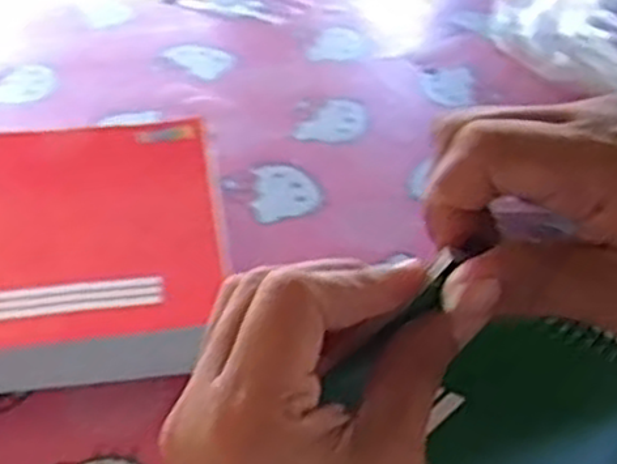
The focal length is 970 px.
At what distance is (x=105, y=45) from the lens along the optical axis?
1000 mm

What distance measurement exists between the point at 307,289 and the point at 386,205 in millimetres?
578

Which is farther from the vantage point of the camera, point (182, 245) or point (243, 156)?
point (243, 156)

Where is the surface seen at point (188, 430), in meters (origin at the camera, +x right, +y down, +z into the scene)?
(-0.029, 0.049, 0.240)

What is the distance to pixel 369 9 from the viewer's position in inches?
43.56

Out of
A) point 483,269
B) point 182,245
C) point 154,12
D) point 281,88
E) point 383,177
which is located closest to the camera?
point 483,269

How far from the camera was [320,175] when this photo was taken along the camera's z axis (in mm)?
835

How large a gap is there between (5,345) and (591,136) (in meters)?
0.460

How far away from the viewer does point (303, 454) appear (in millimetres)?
235

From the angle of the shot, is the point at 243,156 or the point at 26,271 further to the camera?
the point at 243,156

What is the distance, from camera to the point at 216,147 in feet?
2.734

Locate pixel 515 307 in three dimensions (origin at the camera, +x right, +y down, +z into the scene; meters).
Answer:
(0.056, 0.020, 0.259)

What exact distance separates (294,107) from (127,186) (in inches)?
8.96

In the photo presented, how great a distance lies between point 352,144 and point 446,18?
0.879 feet

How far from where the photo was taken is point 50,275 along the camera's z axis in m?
0.711

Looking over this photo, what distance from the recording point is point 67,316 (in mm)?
639

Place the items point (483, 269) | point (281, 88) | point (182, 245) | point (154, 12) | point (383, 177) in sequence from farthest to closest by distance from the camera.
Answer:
point (154, 12) → point (281, 88) → point (383, 177) → point (182, 245) → point (483, 269)

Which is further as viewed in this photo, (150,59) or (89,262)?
(150,59)

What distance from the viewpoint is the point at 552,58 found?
0.963 metres

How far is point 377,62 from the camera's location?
1001 millimetres

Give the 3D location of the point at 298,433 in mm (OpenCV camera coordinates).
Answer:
(-2, 48, 234)

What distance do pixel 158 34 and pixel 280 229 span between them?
35.3cm

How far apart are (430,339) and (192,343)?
383 millimetres
